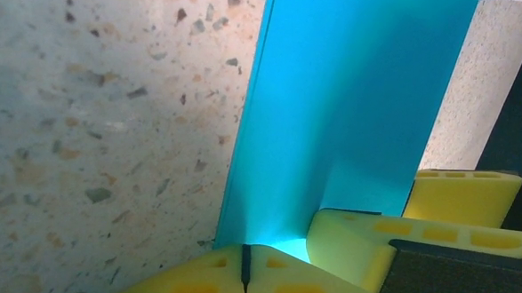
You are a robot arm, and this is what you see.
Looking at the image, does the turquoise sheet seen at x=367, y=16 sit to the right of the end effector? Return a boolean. true
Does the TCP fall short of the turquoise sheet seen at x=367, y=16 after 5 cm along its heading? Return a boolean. false
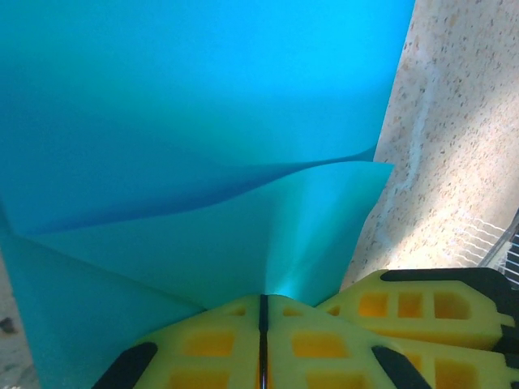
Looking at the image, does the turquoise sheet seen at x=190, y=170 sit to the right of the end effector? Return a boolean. false
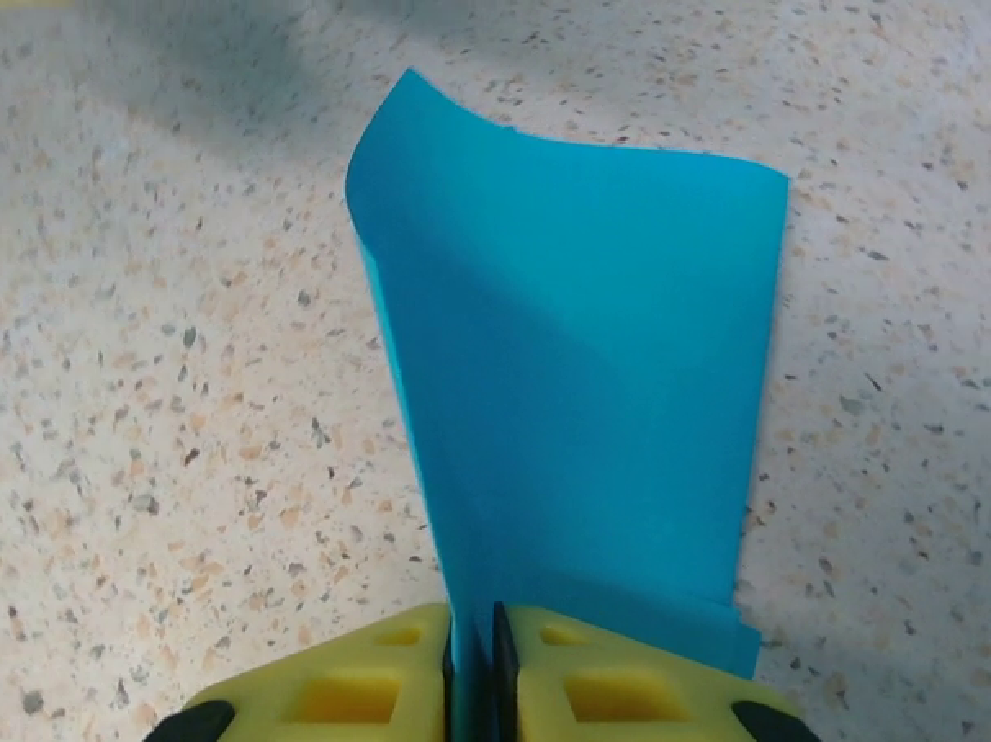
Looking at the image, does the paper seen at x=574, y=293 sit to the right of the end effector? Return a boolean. true
